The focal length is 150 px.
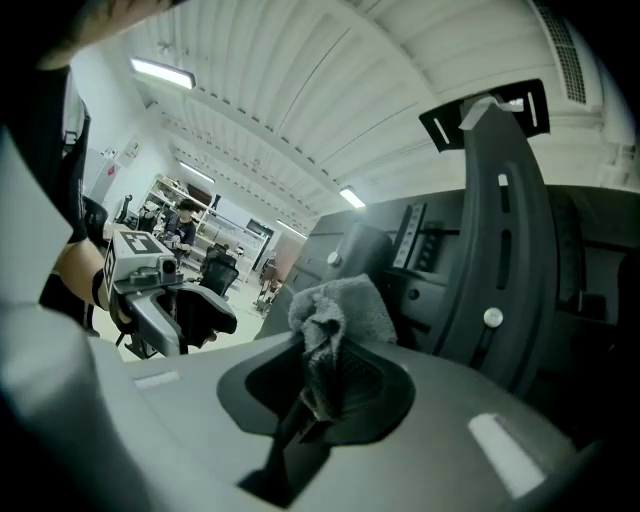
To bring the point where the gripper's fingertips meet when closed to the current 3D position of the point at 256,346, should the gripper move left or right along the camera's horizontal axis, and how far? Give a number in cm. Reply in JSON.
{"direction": "left", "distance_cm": 2.9}

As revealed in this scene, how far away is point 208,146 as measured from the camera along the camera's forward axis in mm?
2395

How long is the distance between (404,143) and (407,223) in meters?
1.540

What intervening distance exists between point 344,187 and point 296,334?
1.829 meters

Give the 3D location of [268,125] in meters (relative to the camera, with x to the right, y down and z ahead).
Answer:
(-0.709, -1.763, 1.594)

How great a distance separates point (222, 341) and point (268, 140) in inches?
114.34

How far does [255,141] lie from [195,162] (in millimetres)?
3274

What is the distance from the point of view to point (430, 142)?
3.217ft

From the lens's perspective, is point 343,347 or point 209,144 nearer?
point 343,347

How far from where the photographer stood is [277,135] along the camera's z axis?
5.671 feet

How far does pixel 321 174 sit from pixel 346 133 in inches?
33.50

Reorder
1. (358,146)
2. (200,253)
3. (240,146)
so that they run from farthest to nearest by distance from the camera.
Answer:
(200,253) → (240,146) → (358,146)

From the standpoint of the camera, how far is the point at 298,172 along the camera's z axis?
243.7 centimetres

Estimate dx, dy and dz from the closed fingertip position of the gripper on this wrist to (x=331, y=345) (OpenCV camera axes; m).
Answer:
(0.013, 0.001, -0.024)

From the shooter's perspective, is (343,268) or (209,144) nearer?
(343,268)

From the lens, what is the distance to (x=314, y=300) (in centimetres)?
10.4

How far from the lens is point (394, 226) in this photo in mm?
291

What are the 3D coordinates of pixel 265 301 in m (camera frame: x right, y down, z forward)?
(-1.498, 1.225, 3.835)

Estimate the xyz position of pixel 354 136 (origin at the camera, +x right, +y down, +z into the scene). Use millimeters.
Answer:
(356, -1277, 1341)

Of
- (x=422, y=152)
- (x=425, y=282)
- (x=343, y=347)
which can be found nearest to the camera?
(x=343, y=347)

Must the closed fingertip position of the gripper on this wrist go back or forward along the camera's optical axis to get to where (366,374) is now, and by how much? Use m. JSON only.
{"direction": "back", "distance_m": 0.042}

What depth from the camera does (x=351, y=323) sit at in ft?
0.321

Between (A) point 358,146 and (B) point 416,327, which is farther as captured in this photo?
(A) point 358,146

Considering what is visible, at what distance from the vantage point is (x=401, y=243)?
206mm

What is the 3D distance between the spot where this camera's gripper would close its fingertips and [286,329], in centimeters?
36.2

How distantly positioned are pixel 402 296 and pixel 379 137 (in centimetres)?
171.5

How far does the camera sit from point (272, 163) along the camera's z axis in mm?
2453
